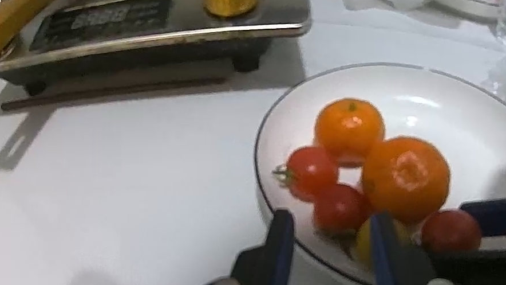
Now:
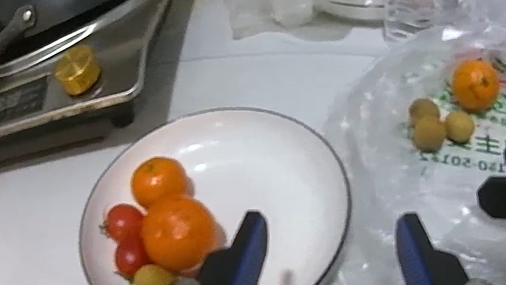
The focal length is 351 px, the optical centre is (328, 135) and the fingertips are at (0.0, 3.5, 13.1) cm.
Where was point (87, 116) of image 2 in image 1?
[223, 47]
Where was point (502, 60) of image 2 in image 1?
out of view
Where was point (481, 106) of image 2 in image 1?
out of view
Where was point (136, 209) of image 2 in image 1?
[324, 155]
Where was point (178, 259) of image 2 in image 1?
[413, 209]
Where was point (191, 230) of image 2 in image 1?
[429, 177]
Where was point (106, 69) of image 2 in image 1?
out of view
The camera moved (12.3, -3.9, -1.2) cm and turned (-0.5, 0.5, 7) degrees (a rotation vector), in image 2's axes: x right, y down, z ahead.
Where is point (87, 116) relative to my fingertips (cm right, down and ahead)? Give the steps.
Same point in image 1: (223, 47)
Lens distortion: too large to triangulate
Estimated depth ≈ 26.5 cm
Right of the camera ≈ -22.0 cm
Down from the camera ≈ -1.7 cm
From the fingertips = (right, down, depth) - fingertips = (-22.0, -1.7, 26.5) - (0.0, 3.5, 13.1) = (-22.0, -5.2, 13.4) cm
Would closing now pinch that exact spot? no
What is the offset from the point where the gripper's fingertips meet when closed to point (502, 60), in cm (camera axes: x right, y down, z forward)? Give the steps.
Same point in image 1: out of view, so can't triangulate
Estimated depth ≈ 30.5 cm
Right of the camera ≈ 16.8 cm
Down from the camera ≈ -7.2 cm
From the fingertips = (right, down, depth) - fingertips = (16.8, -7.2, 30.5) - (0.0, 3.5, 13.1) = (16.8, -10.7, 17.4) cm
Would closing now pinch that exact spot? no
